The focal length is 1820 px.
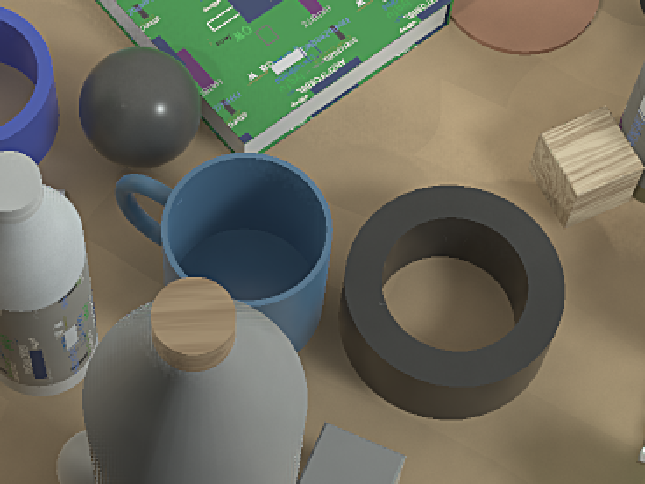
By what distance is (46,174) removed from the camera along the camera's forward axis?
100.7 centimetres

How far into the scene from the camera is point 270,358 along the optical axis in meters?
0.686

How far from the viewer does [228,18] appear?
102.7cm

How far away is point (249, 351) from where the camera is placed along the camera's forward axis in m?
0.669

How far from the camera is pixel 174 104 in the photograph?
3.163ft

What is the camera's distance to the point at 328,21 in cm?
102.9

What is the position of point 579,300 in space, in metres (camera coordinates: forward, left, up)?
(0.991, -0.140, -0.032)

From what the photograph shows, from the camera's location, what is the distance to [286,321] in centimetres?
91.6

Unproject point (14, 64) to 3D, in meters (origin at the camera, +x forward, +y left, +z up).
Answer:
(1.030, 0.175, 0.101)

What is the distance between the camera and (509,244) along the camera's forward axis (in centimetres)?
95.2

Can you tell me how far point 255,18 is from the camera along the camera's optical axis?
3.372ft

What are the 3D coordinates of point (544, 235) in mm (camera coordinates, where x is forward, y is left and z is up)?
(954, -116, 3)
